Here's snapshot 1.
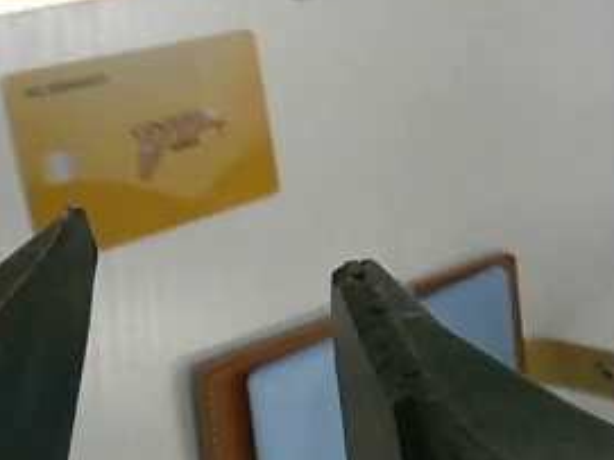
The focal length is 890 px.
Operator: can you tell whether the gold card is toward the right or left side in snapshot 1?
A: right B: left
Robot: B
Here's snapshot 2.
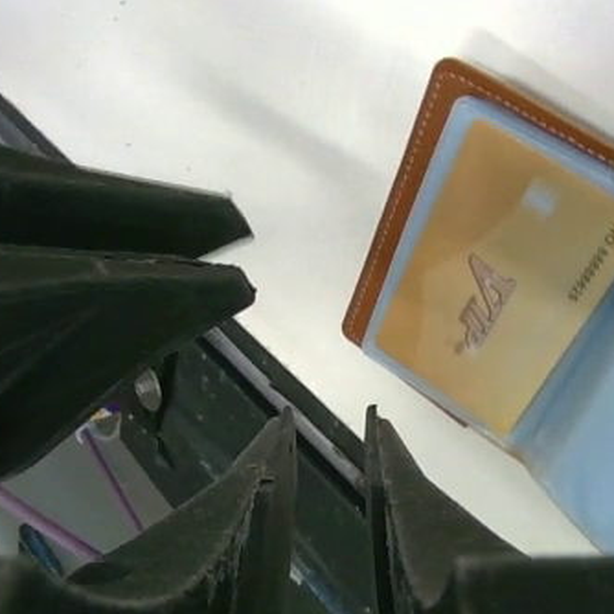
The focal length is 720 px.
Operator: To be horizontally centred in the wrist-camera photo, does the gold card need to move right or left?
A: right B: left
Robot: B
